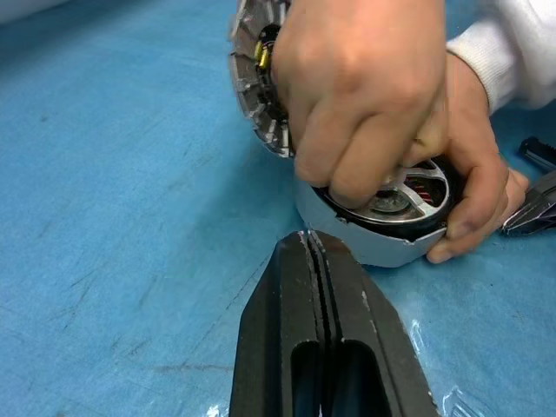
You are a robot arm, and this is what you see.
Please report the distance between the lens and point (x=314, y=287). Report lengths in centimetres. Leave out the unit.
7.5
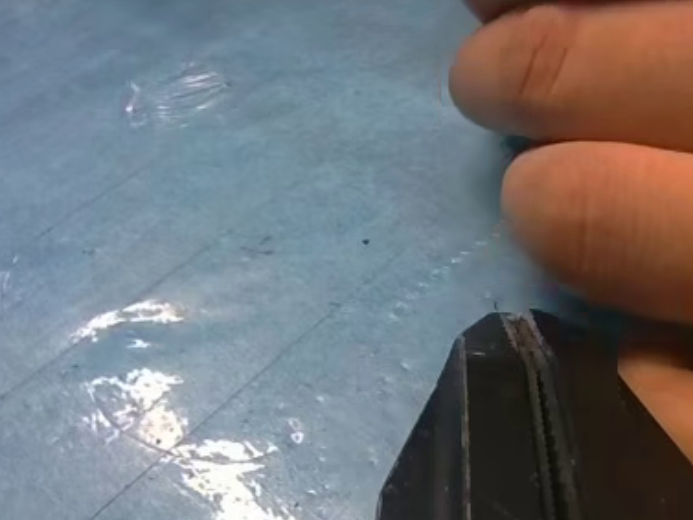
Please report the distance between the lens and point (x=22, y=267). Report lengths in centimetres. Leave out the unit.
18.0
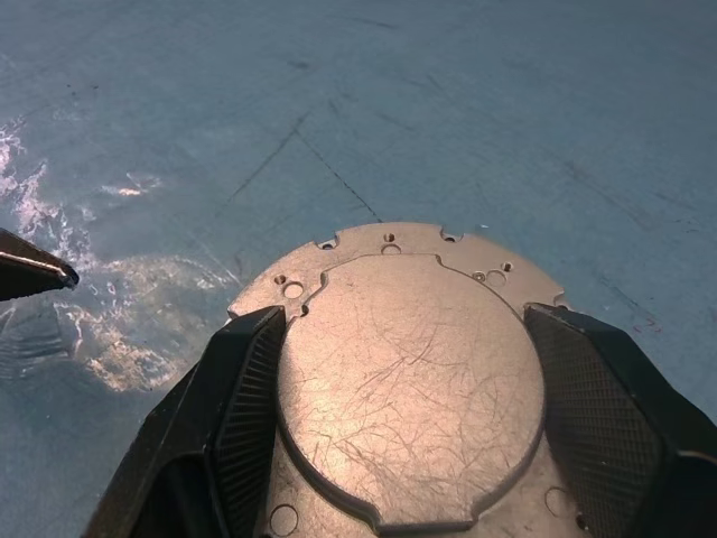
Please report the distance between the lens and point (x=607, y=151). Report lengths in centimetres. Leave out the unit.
22.0
